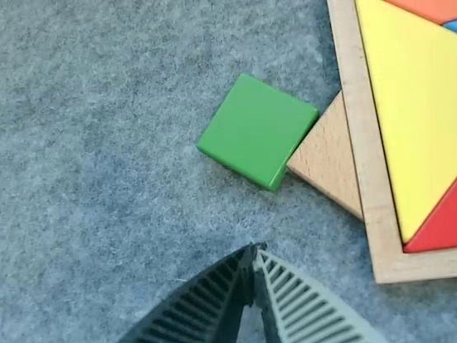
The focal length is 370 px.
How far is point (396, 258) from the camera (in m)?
0.125
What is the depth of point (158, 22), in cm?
18.0
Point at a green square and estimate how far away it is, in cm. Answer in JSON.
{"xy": [260, 124], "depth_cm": 14.5}
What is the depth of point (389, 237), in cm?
12.7
